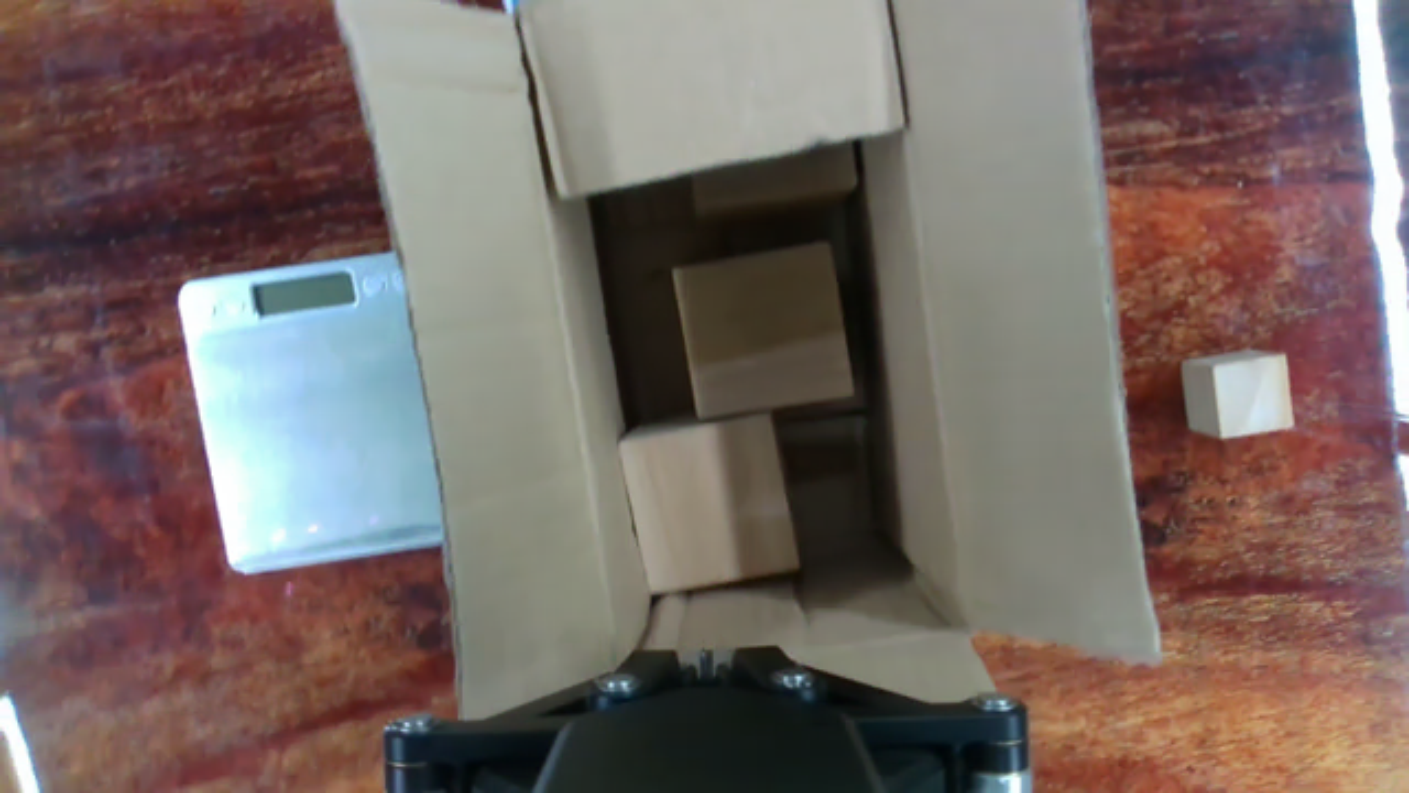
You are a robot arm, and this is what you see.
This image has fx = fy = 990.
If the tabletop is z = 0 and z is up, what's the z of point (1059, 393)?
It's 16.8 centimetres up.
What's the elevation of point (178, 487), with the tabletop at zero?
Its height is 0.0 centimetres.
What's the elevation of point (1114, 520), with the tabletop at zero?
It's 17.5 centimetres up.
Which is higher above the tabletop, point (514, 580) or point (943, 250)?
Point (514, 580) is higher.
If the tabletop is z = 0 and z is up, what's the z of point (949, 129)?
It's 14.9 centimetres up.
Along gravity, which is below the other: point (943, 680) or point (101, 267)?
It's point (101, 267).
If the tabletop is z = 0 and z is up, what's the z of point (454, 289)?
It's 17.7 centimetres up.
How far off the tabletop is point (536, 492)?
Its height is 16.0 centimetres.
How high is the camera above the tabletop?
It's 43.4 centimetres up.
